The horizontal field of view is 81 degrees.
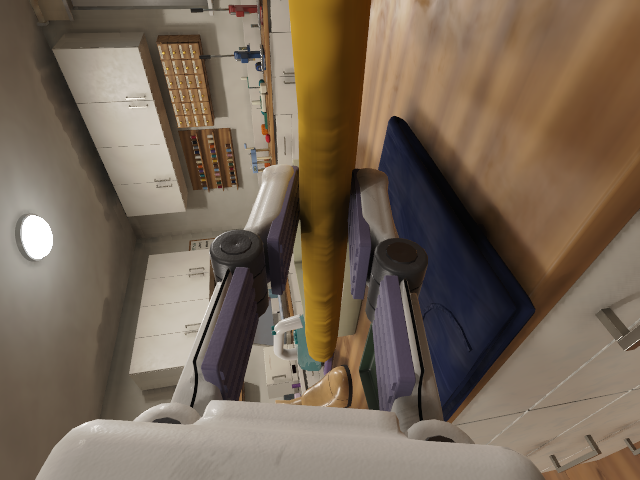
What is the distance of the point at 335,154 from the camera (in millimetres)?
107

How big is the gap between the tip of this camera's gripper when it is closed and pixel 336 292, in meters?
0.05

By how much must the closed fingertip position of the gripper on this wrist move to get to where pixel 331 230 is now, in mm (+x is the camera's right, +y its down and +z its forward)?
(3, 5, -6)

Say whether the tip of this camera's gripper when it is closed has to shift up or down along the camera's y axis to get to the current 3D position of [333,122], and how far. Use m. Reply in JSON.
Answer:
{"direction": "up", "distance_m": 0.022}

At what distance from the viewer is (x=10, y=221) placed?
2154 mm

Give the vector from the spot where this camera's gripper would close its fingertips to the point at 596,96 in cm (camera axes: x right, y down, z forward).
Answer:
(13.9, -6.4, 5.2)

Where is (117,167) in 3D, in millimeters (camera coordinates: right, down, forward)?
(-1780, -637, 3278)

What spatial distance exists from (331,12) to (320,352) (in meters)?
0.18

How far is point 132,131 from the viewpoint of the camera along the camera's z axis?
307.1cm

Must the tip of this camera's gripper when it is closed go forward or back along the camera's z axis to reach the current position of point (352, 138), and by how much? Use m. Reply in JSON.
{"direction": "back", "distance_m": 0.024}

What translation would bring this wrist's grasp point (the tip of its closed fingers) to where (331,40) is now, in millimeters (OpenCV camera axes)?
(1, -35, -54)

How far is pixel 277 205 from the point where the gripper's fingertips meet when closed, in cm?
2.3

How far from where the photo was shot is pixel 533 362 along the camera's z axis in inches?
15.36

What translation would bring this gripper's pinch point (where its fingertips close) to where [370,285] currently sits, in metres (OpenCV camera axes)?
(0.014, 0.022, -0.027)

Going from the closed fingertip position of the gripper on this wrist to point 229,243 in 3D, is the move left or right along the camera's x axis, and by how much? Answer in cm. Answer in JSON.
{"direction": "left", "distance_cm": 2.6}

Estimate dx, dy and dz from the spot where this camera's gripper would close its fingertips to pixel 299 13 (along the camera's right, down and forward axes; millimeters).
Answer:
(-5, -40, -57)

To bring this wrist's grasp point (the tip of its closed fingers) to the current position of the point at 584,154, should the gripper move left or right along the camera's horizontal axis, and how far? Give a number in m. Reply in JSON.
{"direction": "right", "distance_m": 0.140}

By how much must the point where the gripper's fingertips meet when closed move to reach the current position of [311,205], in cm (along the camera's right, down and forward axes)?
(-0.4, -0.2, -1.5)
